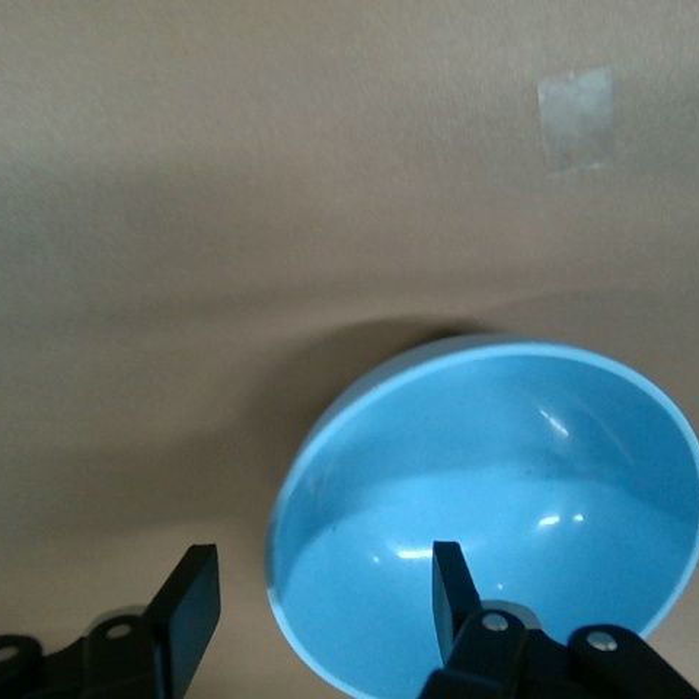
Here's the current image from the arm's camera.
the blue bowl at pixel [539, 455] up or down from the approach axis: up
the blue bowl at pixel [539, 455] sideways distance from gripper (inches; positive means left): -3
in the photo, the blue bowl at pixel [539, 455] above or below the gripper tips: above
